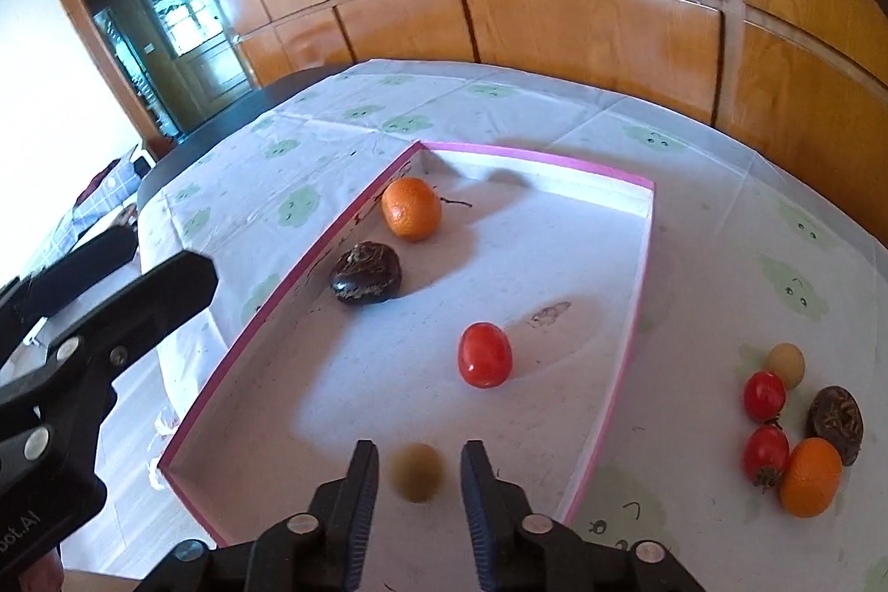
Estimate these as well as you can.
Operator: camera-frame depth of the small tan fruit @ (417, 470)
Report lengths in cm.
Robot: 16.9 centimetres
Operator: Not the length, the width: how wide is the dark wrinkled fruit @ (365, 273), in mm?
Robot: 41 millimetres
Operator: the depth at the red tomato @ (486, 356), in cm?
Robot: 16.9 centimetres
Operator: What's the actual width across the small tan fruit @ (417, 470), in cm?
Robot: 2.6 centimetres
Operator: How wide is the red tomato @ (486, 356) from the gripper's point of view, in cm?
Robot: 2.6 centimetres
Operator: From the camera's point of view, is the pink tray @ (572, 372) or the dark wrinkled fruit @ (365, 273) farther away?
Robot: The dark wrinkled fruit
